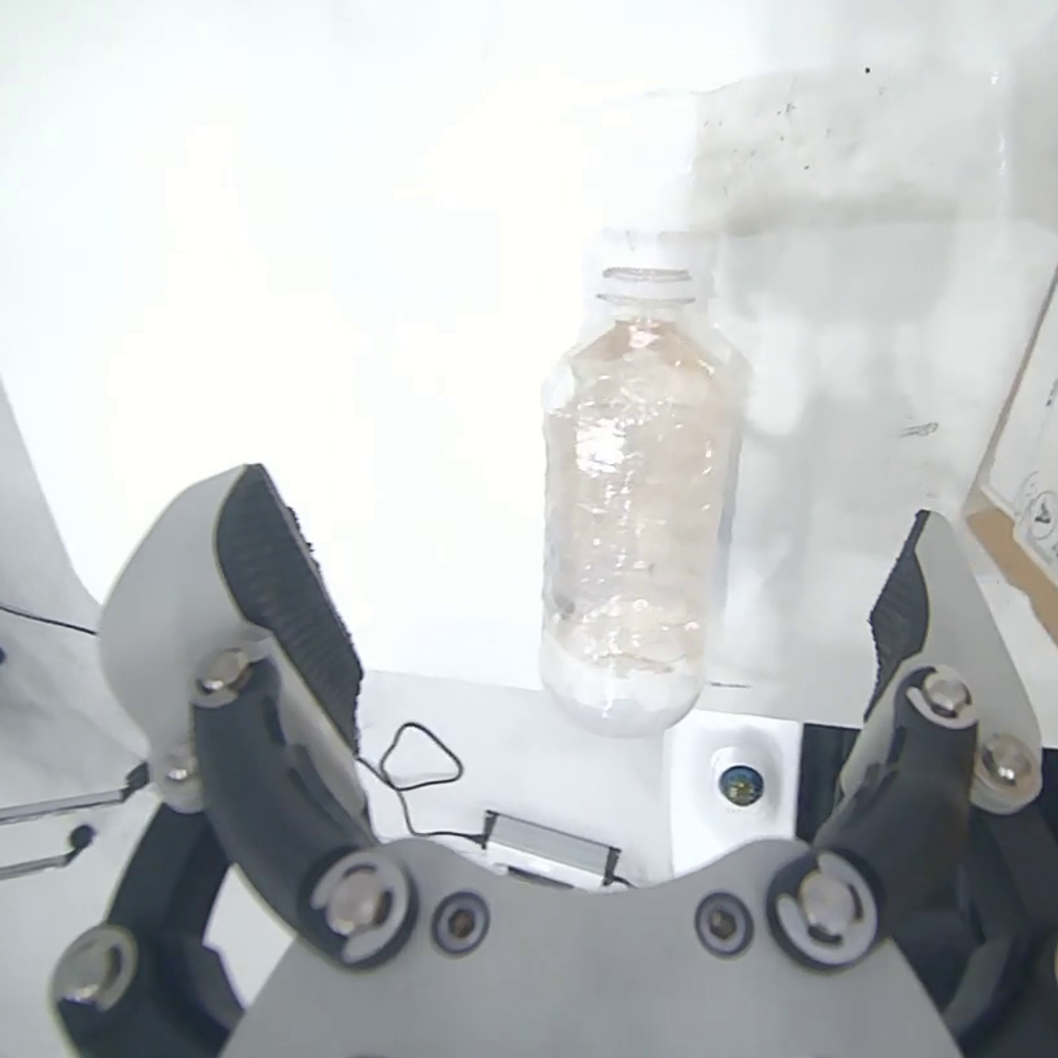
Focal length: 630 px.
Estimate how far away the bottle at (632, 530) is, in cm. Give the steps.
Physical span ≈ 17.2 cm
Edge pixels: (617, 734), (654, 236)
Apparent span = sqrt((654 - 617)^2 + (734 - 236)^2) = 499 px
Depth = focal length * physical span / apparent span = 630 * 17.2 / 499 = 21.7 cm
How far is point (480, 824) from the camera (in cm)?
127.0
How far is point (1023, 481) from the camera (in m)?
0.19
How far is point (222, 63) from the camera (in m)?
0.22
